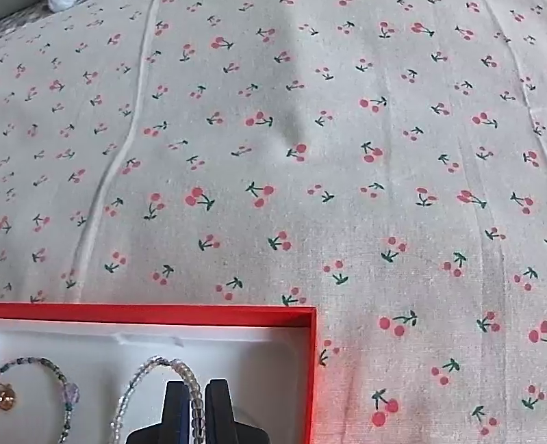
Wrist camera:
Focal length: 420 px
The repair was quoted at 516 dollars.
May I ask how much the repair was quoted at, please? The repair was quoted at 516 dollars.
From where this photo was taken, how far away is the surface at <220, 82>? ~301 millimeters
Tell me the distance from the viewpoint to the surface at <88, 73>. ~332 millimeters
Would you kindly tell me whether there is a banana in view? No, there isn't.
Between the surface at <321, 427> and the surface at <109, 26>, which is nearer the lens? the surface at <321, 427>
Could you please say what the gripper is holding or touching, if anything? The gripper appears to be at a strand of small, pale, shiny beads.
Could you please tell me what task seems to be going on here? Handling beaded jewellery
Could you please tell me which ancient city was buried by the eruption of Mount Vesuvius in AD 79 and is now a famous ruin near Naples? Pompeii was buried by the eruption of Mount Vesuvius in AD 79.
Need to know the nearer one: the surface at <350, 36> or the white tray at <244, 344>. the white tray at <244, 344>
